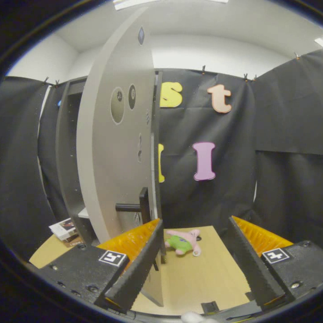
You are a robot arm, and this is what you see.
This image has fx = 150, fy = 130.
The distance from the surface at [188, 267] to the surface at [210, 257] is 14.1 cm.
Straight-line distance, the surface at [177, 191] to the surface at [66, 194]: 84.0 cm.
The surface at [210, 257] is at a depth of 59.1 cm.
The surface at [190, 165] sits 111.7 cm from the camera.
Relative to the camera, the surface at [66, 194] sits at a depth of 51.3 cm.
The distance between the lens and the surface at [76, 183] is 60.0 cm.
Between the surface at [177, 191] and the surface at [188, 267], the more distant from the lens is the surface at [177, 191].
